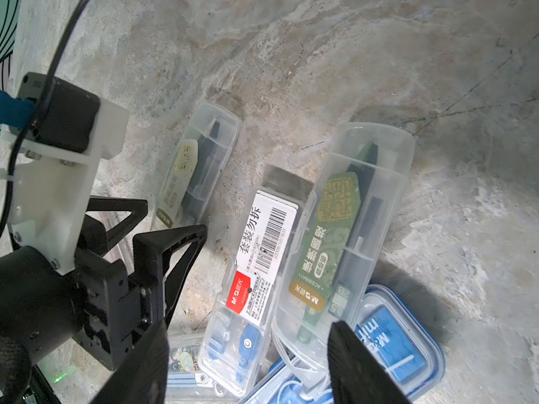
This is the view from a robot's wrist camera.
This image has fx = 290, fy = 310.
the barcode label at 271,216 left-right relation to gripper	right
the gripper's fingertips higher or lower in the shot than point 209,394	higher
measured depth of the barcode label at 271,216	0.193 m
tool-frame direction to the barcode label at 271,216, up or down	down
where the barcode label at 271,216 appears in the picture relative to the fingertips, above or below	above
